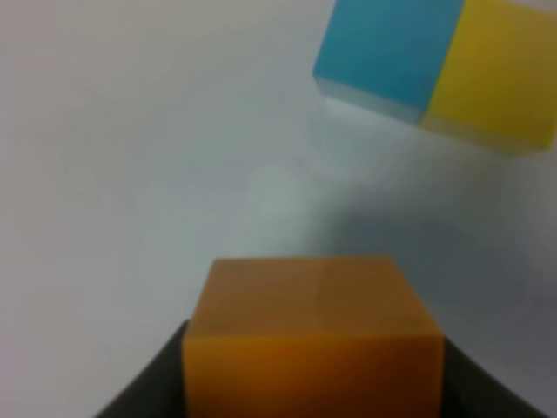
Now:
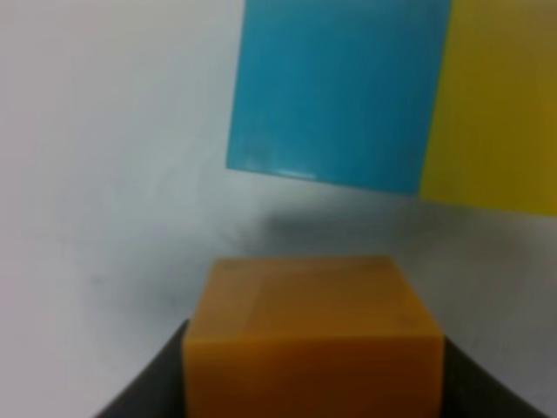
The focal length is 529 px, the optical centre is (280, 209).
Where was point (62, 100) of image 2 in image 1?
[196, 35]
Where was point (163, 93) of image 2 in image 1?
[266, 42]
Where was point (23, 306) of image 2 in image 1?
[136, 171]
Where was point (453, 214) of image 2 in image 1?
[446, 156]
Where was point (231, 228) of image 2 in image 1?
[292, 141]
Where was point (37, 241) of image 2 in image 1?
[157, 128]
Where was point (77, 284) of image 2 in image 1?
[177, 162]
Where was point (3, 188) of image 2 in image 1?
[142, 88]
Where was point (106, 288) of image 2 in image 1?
[197, 169]
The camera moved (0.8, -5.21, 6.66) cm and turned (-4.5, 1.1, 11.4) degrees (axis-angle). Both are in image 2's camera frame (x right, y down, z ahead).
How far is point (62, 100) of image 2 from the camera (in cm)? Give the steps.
In image 1: (196, 35)
Lens distortion: small
Without the rotation = (196, 35) rotated by (4.5, -1.1, -11.4) degrees = (145, 9)
Disparity in y = 9 - 100 = -91 px
Pixels from centre = 9 - 209 = -200 px
Depth = (focal length × move down - pixels from centre × move ahead) / disparity = (529 × (-5.21) - (-200) × 6.66) / (-91) = (-2756.09 - (-1332)) / (-91) = -1424.09 / (-91) = 15.6 cm
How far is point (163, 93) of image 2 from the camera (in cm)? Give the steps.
In image 1: (266, 42)
Lens distortion: small
Without the rotation = (266, 42) rotated by (4.5, -1.1, -11.4) degrees = (217, 2)
Disparity in y = 2 - 93 = -91 px
Pixels from centre = 2 - 209 = -207 px
Depth = (focal length × move down - pixels from centre × move ahead) / disparity = (529 × (-5.21) - (-207) × 6.66) / (-91) = (-2756.09 - (-1378.62)) / (-91) = -1377.47 / (-91) = 15.1 cm
